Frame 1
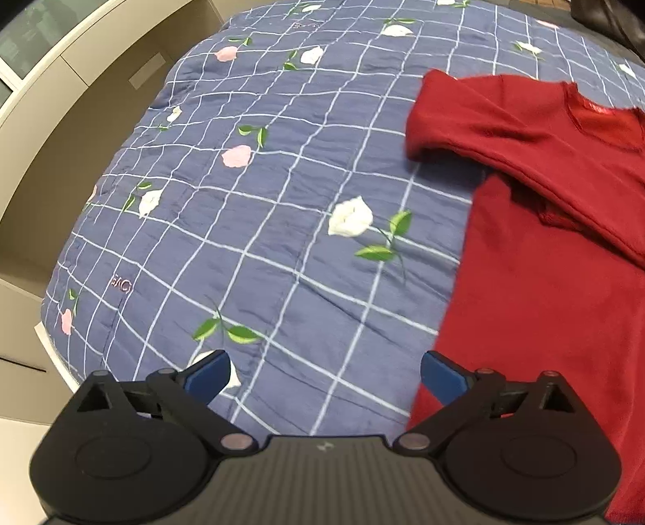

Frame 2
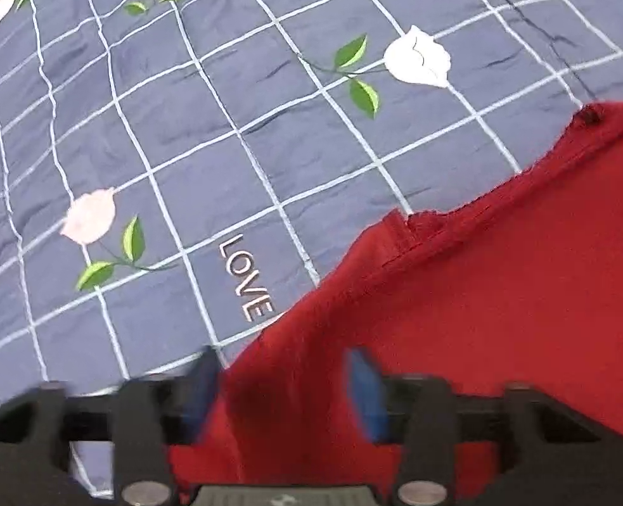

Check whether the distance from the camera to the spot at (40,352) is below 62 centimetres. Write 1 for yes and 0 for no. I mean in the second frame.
1

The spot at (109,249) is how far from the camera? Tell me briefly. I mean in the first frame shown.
It's roughly 38.7 centimetres from the lens.

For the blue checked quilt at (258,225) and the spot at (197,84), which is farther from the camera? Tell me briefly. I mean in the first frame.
The spot at (197,84) is deeper.

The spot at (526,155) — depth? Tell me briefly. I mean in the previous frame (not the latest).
About 24.8 centimetres.

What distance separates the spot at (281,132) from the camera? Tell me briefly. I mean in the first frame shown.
About 38.1 centimetres from the camera.

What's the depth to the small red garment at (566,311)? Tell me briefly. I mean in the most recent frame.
Approximately 22.3 centimetres.

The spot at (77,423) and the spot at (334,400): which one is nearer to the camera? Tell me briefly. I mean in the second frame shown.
That would be the spot at (77,423).

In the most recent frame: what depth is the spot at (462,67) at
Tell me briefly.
28.7 centimetres, roughly.

